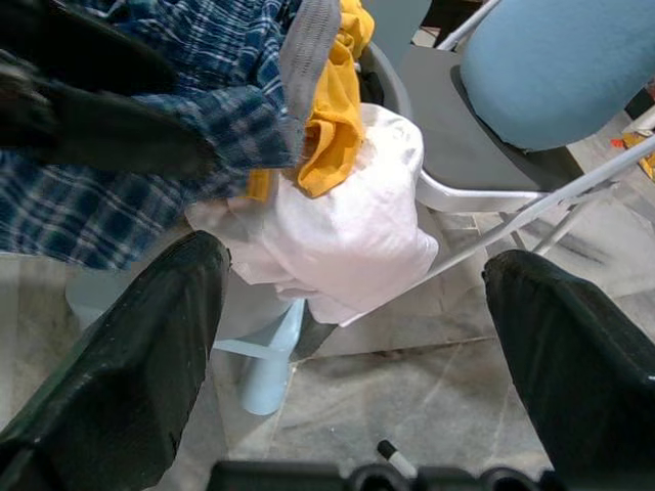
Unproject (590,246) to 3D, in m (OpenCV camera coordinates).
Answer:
(0.777, 0.010, 1.242)

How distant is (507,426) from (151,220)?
90.5 cm

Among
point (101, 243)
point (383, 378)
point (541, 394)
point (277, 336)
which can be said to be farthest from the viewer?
point (383, 378)

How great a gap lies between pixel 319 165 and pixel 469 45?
0.612 meters

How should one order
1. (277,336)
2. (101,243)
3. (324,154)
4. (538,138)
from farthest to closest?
(538,138) → (277,336) → (324,154) → (101,243)

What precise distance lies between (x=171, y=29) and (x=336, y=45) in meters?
0.187

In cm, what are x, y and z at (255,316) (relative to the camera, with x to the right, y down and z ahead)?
(-9.1, 9.1, 51.4)

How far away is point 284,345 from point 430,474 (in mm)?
521

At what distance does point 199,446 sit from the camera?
71.4 centimetres

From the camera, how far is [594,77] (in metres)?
0.599

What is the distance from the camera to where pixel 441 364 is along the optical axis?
0.916 meters

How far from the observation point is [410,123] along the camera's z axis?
36.0cm

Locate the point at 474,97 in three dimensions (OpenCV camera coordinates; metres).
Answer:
(0.254, -0.253, 0.728)

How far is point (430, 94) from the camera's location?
725 millimetres

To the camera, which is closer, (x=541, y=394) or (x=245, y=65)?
(x=541, y=394)

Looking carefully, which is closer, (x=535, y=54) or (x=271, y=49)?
(x=271, y=49)

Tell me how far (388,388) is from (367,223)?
26.10 inches

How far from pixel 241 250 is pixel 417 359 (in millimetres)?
737

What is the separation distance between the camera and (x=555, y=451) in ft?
0.249

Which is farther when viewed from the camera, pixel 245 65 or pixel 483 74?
pixel 483 74

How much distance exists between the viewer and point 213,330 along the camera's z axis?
3.67 inches

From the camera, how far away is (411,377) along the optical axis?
883 mm

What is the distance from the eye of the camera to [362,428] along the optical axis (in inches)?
31.51
